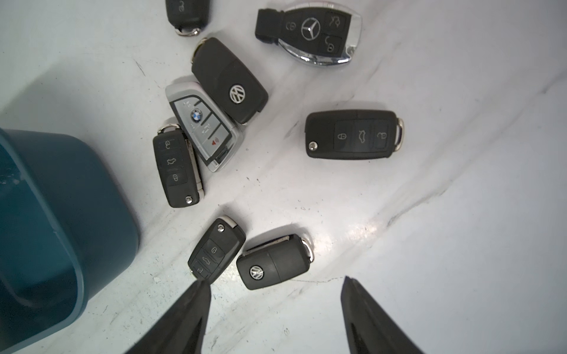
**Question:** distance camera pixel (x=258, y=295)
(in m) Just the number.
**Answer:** 0.196

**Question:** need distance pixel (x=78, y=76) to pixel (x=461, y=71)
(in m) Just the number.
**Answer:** 0.328

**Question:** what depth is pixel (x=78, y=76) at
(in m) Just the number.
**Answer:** 0.193

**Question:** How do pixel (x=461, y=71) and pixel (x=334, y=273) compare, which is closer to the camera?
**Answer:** pixel (x=461, y=71)

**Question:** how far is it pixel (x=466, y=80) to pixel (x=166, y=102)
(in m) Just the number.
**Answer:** 0.238

